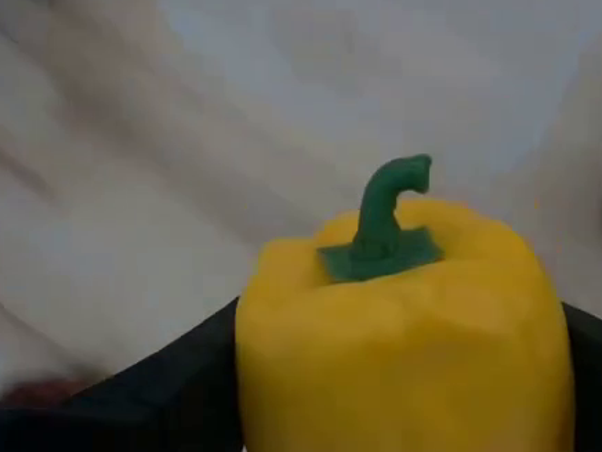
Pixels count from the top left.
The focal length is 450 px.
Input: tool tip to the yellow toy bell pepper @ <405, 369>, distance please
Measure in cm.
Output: 2.8cm
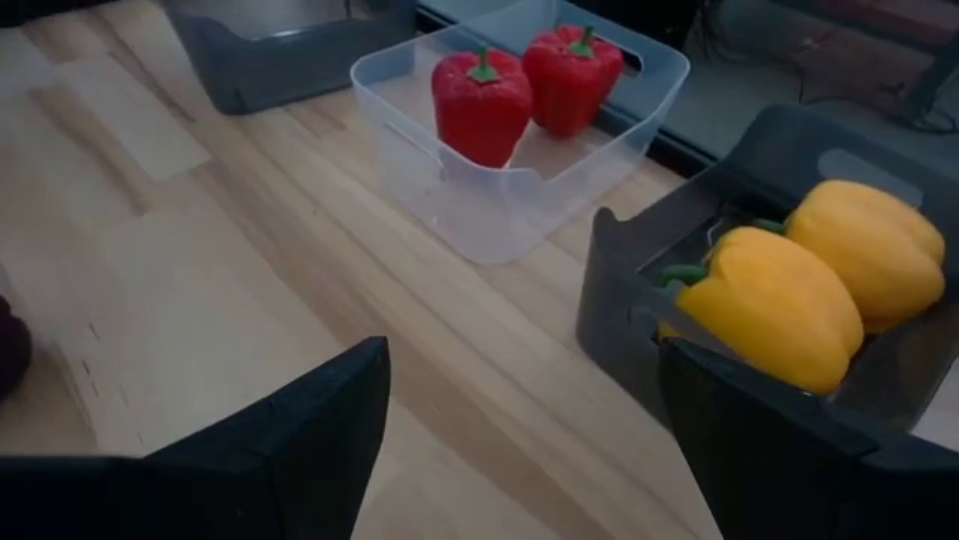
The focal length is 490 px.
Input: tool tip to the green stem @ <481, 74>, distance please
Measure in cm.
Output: 24.9cm
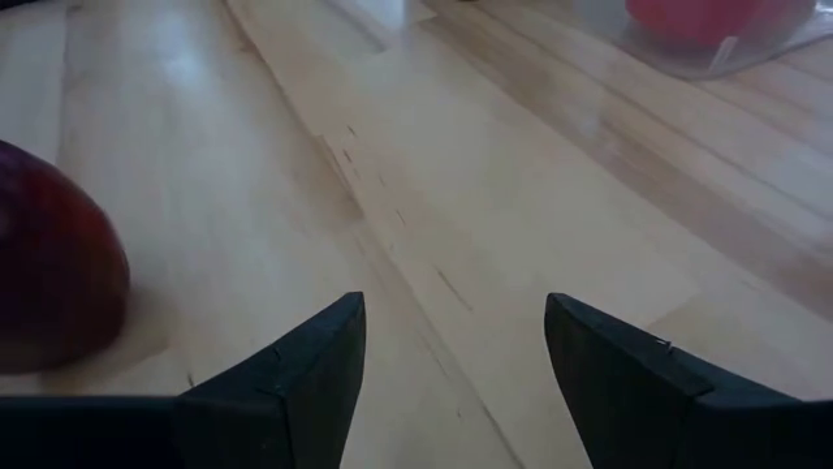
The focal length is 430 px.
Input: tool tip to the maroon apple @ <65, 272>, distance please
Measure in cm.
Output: 13.0cm
